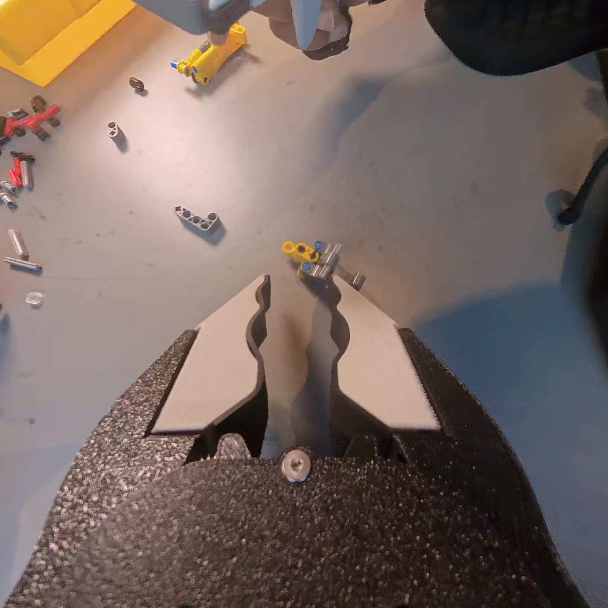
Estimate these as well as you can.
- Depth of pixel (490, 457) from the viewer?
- Approx. 2.3 inches
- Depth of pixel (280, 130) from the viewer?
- Approx. 8.0 inches
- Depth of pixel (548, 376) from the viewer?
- Approx. 5.9 inches
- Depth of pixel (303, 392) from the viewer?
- Approx. 6.0 inches
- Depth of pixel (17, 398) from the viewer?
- Approx. 6.1 inches
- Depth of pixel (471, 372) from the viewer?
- Approx. 5.9 inches
